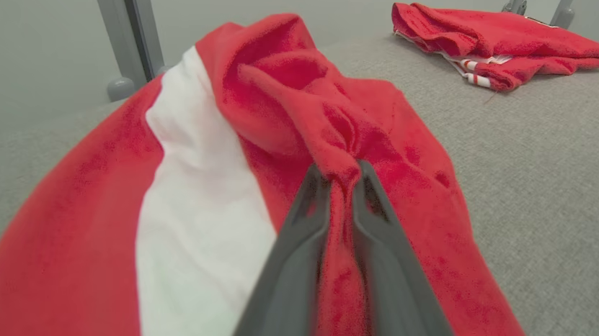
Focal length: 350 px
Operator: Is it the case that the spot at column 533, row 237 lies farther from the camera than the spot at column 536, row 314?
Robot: yes
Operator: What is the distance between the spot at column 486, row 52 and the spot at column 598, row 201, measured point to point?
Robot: approximately 0.16m
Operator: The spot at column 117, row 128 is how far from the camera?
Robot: approximately 0.17m
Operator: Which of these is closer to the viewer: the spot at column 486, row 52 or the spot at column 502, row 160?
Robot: the spot at column 502, row 160
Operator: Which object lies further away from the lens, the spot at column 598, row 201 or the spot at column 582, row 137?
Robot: the spot at column 582, row 137
